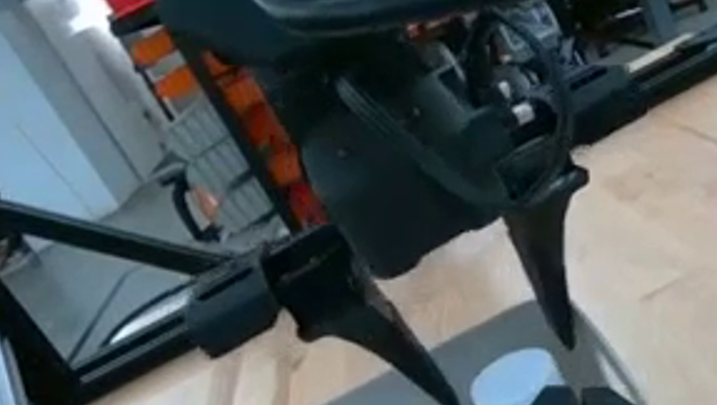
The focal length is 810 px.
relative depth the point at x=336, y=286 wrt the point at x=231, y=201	-298.7 cm
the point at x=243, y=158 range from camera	311.7 cm
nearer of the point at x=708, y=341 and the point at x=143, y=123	the point at x=708, y=341
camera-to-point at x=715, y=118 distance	64.1 cm
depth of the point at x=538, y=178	27.8 cm
